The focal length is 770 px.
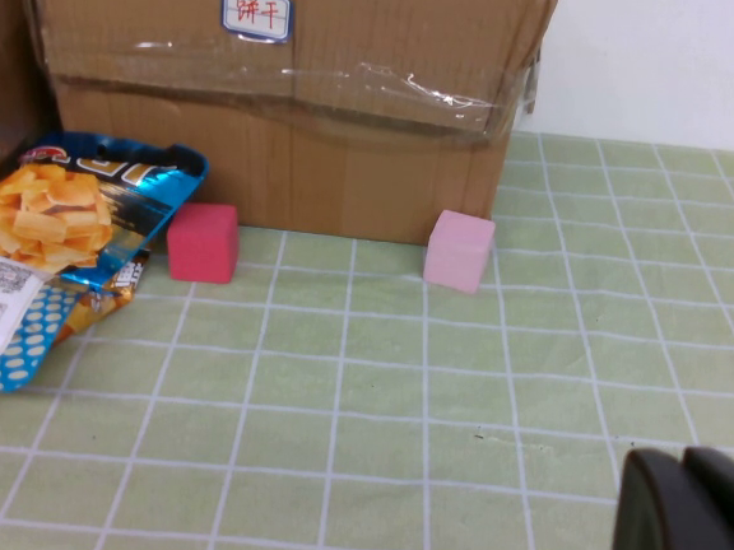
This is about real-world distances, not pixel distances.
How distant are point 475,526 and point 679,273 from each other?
10.94 inches

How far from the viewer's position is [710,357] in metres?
0.487

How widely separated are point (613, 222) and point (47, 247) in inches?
15.83

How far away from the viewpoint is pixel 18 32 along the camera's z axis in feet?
1.606

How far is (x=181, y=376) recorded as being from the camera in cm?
43.2

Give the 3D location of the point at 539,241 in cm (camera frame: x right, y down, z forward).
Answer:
(12.7, -2.5, 56.8)

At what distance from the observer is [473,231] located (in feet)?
1.670

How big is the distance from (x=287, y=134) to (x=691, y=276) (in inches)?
11.83

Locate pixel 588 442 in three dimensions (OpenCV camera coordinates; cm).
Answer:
(12.1, 9.2, 42.1)

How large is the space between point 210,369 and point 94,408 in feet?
0.210

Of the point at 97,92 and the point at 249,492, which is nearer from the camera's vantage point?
the point at 249,492

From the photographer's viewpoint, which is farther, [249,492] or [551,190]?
[551,190]

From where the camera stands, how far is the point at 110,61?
18.38 inches

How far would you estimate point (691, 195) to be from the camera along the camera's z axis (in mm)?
639

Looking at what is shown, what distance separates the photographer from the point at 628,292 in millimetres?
531

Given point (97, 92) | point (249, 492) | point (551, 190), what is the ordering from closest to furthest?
point (249, 492) < point (97, 92) < point (551, 190)

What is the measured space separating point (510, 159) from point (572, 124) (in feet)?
0.280

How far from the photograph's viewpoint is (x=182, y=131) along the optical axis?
50.0 cm

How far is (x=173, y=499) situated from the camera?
1.210 feet

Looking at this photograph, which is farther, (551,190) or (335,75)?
(551,190)

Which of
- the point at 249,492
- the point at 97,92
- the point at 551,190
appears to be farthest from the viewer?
the point at 551,190

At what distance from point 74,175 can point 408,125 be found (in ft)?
0.662

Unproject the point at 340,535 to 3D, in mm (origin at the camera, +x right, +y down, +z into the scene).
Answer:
(-12, 123, 362)
